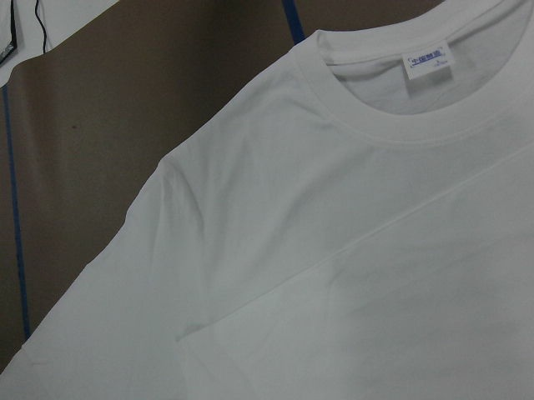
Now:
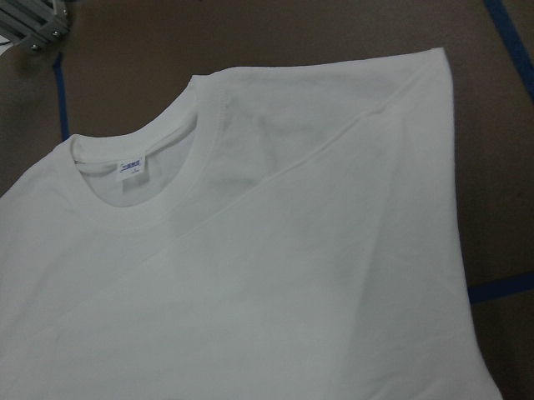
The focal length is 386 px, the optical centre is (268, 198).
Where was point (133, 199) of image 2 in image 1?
[429, 103]
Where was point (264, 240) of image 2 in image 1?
out of view
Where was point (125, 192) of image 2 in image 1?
[413, 95]
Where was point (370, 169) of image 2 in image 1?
out of view
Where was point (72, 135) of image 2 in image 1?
[311, 32]
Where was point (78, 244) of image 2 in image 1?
[344, 166]
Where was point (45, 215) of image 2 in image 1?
[284, 134]
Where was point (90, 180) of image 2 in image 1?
[349, 85]
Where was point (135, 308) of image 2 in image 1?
[454, 243]
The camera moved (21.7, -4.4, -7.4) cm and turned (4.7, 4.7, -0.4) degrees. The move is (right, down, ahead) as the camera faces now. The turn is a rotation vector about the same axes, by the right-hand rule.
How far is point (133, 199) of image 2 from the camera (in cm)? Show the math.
In image 1: (429, 103)
Lens distortion: small
Corrected for the turn = (429, 103) rotated by (-4.7, -4.7, 0.4) degrees = (391, 139)
Parallax in x = 391 - 133 = 258 px
Pixels from centre = 391 - 268 = 123 px
Depth = (focal length * move right - pixels from centre * move ahead) / parallax = (386 * 21.7 - 123 * (-7.4)) / 258 = (8376.2 - (-910.2)) / 258 = 9286.4 / 258 = 36.0 cm
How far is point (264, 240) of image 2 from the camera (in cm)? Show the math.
In image 1: out of view, so can't triangulate
Depth ≈ 30.1 cm
